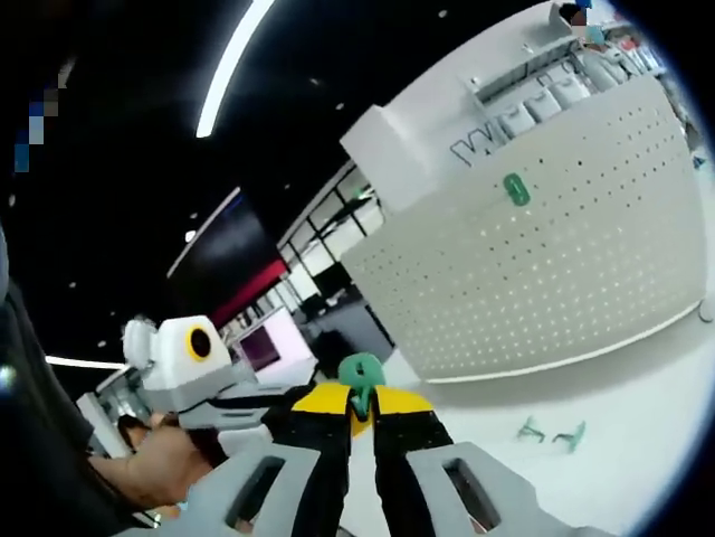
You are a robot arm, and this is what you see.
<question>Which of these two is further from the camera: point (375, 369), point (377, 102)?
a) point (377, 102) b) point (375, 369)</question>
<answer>a</answer>
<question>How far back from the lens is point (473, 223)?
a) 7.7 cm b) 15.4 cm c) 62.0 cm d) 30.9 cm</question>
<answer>d</answer>
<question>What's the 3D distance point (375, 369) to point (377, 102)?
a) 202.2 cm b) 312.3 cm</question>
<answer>b</answer>
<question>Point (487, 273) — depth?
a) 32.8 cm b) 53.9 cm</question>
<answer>a</answer>
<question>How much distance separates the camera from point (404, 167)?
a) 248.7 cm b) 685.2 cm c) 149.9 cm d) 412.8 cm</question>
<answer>a</answer>
